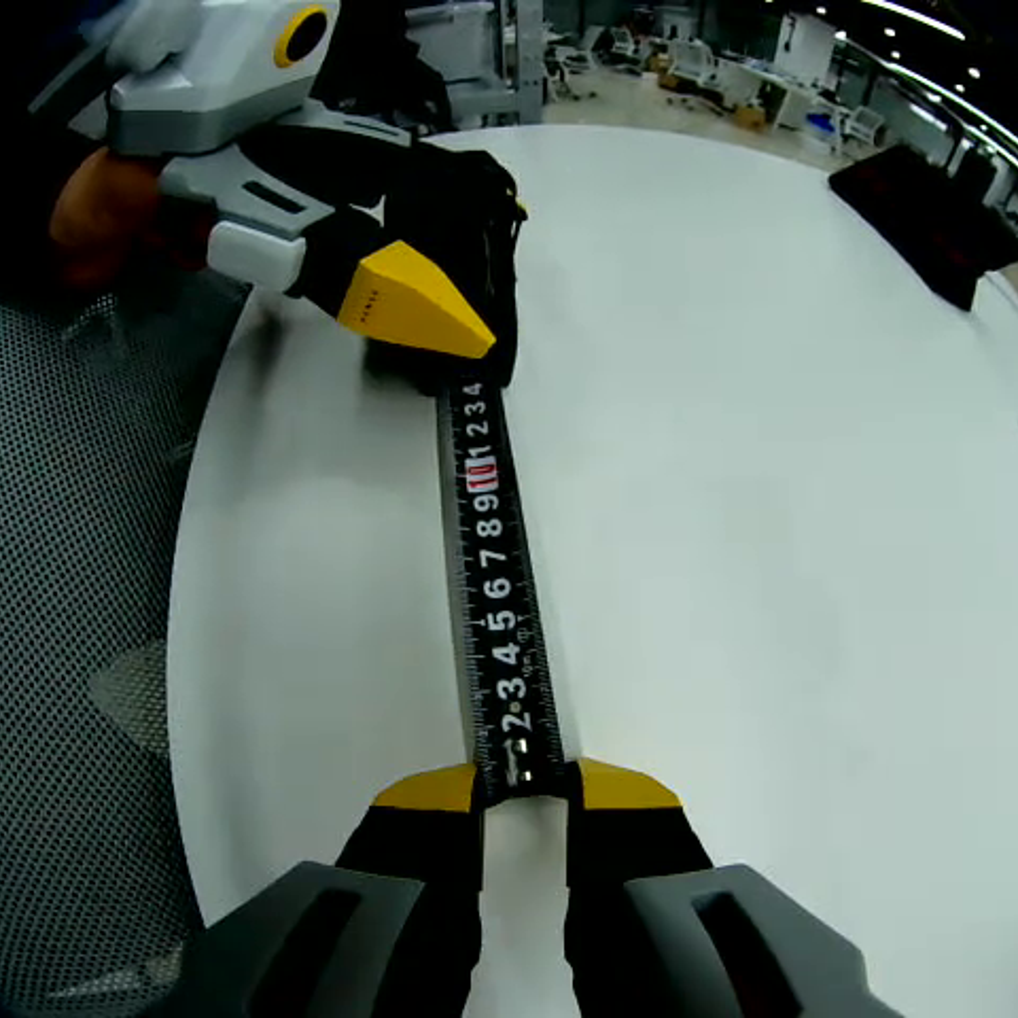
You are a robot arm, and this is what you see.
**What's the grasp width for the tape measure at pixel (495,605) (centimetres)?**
2.3 cm

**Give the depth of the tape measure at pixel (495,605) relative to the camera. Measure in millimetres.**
124 mm

